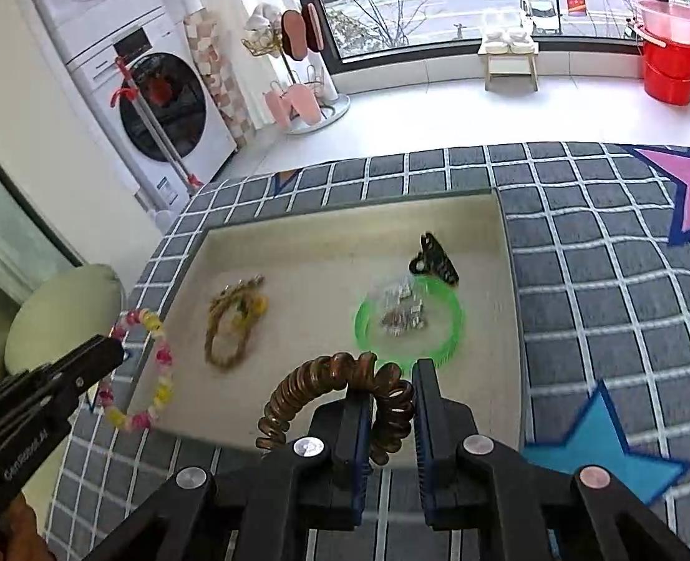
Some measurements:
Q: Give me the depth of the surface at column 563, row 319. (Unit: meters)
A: 0.23
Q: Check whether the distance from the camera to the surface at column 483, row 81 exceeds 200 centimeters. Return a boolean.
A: False
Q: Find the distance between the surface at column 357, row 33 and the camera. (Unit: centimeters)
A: 171
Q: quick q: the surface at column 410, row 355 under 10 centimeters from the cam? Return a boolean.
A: False
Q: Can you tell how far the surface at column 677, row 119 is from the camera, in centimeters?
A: 104
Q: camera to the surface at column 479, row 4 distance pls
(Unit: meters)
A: 1.42
